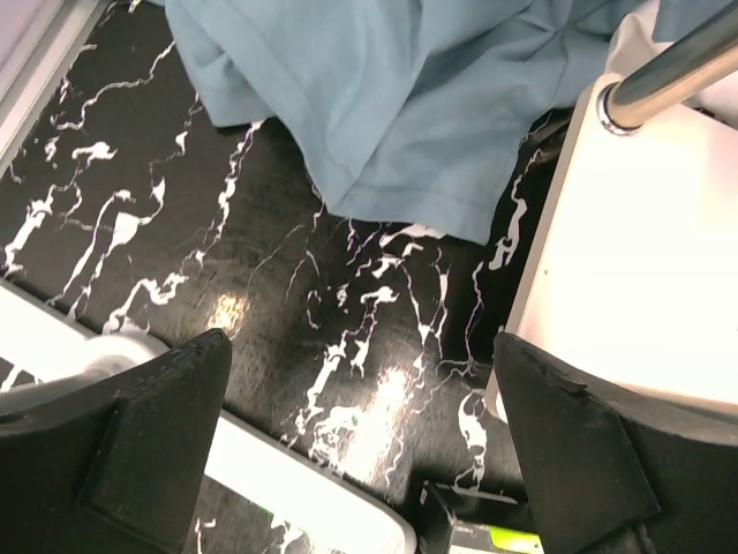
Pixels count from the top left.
If the teal shirt at (x=438, y=104) were picked up and set down at the steel leg at (x=680, y=64), it would have traveled across the image to the right.
Left/right direction to push the steel leg at (x=680, y=64) to the green-labelled black box at (x=490, y=533): left.
The way the green-labelled black box at (x=490, y=533) must go, vertically in the frame, to land at the steel leg at (x=680, y=64) is up.
The vertical direction in the picture that takes the teal shirt at (x=438, y=104) to the green-labelled black box at (x=490, y=533) is down.
